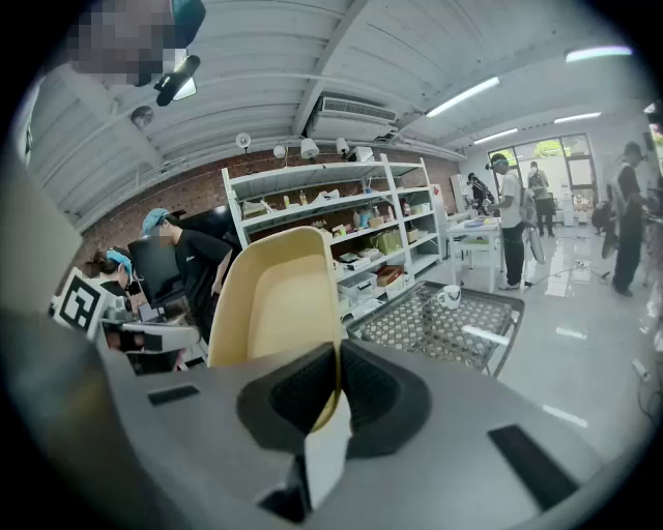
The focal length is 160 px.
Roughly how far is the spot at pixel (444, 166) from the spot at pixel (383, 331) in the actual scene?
586 cm
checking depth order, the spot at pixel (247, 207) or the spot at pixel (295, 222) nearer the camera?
the spot at pixel (247, 207)
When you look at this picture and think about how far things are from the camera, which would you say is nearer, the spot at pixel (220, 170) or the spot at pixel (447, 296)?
the spot at pixel (447, 296)
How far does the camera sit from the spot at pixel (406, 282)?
214 cm
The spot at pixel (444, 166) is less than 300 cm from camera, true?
no
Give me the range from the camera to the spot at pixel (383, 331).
66 cm
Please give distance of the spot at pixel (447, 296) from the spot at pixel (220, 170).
269 cm
